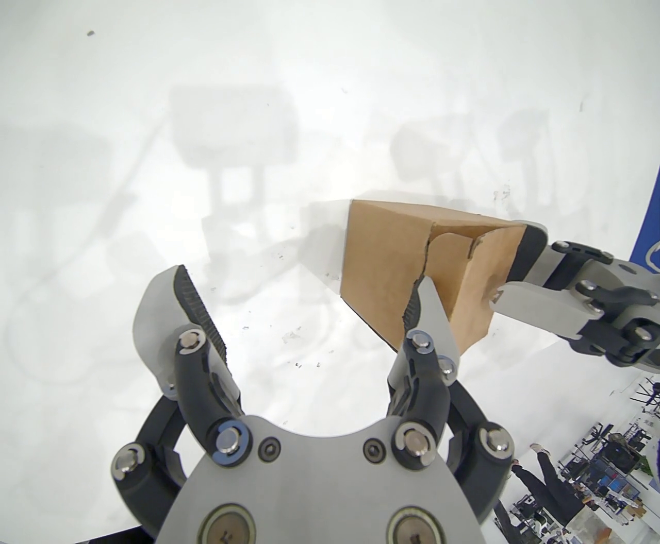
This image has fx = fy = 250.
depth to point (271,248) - 0.180 meters
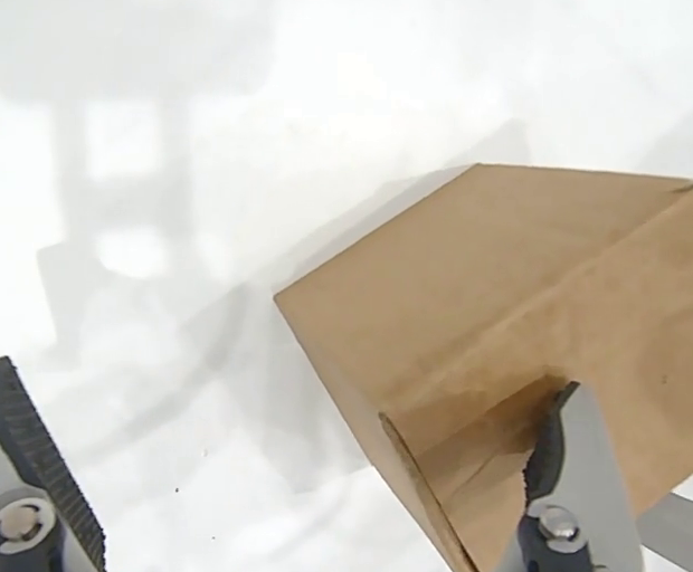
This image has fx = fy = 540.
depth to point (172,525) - 0.177 meters
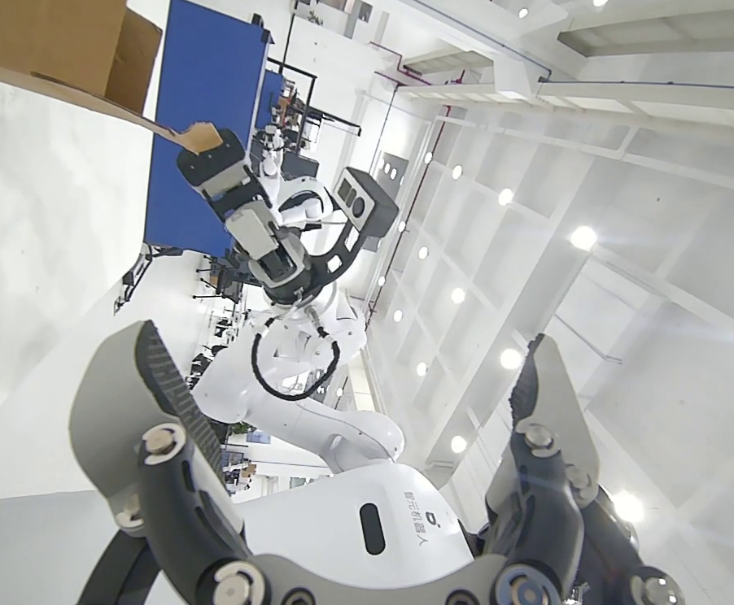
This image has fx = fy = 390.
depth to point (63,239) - 0.454 meters
